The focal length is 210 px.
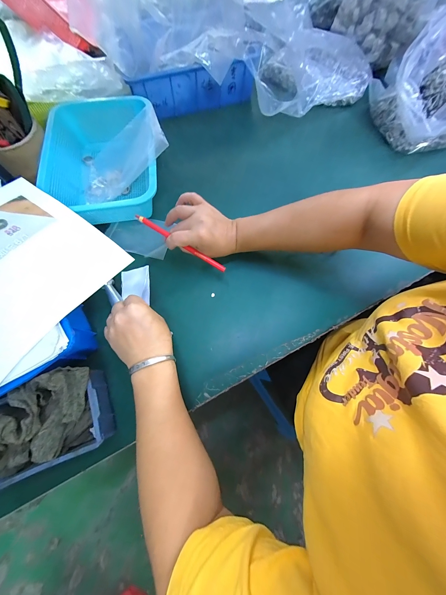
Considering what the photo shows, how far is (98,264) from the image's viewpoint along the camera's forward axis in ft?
1.025

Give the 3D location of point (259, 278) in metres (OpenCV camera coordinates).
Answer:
(0.065, -0.033, 0.376)

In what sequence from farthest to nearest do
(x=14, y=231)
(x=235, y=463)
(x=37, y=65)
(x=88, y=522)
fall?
(x=88, y=522) → (x=235, y=463) → (x=37, y=65) → (x=14, y=231)

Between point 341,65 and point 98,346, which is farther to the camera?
point 341,65

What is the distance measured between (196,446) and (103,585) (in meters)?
1.169

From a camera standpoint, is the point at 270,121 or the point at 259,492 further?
the point at 259,492

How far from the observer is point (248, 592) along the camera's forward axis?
0.449ft

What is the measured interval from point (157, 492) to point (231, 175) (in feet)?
1.727

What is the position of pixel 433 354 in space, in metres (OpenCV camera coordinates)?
(0.182, 0.049, 0.183)

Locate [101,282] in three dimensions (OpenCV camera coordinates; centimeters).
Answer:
(-17.6, -2.1, 30.7)

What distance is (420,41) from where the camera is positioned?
347 millimetres

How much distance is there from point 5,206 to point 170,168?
0.284 metres

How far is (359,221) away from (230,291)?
0.675 ft

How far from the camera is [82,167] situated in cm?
43.8

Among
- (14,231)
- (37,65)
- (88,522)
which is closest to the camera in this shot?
(14,231)

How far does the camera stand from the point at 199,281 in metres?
0.371

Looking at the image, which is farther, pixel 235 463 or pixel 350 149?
pixel 235 463

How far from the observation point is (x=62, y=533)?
85.9 cm

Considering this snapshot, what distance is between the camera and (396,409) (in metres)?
0.177

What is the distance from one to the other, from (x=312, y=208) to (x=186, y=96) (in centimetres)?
44.0

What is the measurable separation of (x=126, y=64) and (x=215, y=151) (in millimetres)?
253

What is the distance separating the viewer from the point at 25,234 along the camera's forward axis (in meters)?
0.286

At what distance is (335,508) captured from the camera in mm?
152
